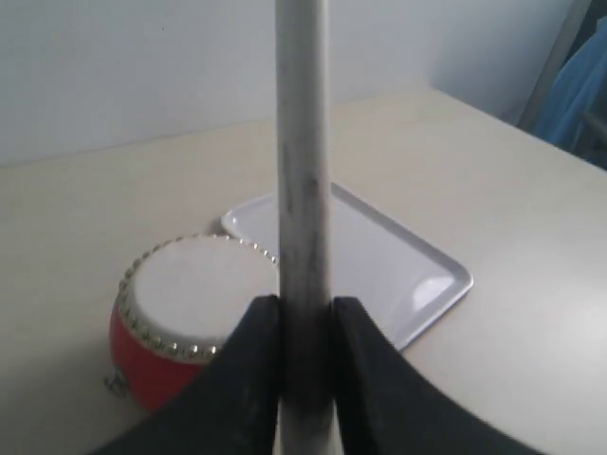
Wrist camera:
<question>Please report the distance between the lens and the spot at (477, 389). I need it in meters. Roughly is fine.</question>
<answer>0.42</answer>
<question>Which is farther from the spot the photo was taken from, the spot at (579, 63) or the spot at (210, 242)?</question>
<answer>spot at (579, 63)</answer>
<question>Along the viewing direction, how far away is the spot at (338, 114), in meters? Roughly is fine.</question>
<answer>0.87</answer>
<question>Say the depth of the spot at (571, 286). I need it in meters. Roughly is fine.</question>
<answer>0.56</answer>
<question>How far off is the spot at (220, 336) from whoever took this picture, in meters? Roughly is fine.</question>
<answer>0.30</answer>
<question>Less than 0.16 meters between the lens and the spot at (304, 346)?</question>
<answer>Yep.</answer>
<question>I'd like to know the distance between the spot at (571, 286) and the spot at (210, 242). I need it in meters. Roughly is fine.</question>
<answer>0.44</answer>
